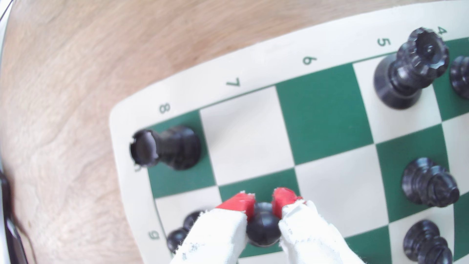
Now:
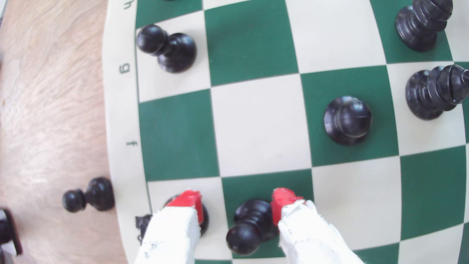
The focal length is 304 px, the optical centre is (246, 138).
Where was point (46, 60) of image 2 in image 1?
[65, 200]
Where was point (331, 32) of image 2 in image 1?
[340, 204]
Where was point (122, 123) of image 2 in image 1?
out of view
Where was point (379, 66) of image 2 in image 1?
[383, 226]
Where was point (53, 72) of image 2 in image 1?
[78, 217]
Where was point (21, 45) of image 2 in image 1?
[30, 170]
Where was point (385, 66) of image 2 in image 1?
[388, 225]
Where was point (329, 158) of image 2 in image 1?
out of view
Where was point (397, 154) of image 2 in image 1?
out of view
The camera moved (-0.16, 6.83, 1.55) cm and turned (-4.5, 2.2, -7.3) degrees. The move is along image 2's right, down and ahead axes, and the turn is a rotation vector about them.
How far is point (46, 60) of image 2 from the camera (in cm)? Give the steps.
Match in image 1: (65, 200)
Lens distortion: too large to triangulate
Depth ≈ 15.5 cm
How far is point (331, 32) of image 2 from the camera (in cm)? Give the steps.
Match in image 1: (340, 204)
Lens distortion: too large to triangulate
Depth ≈ 11.5 cm
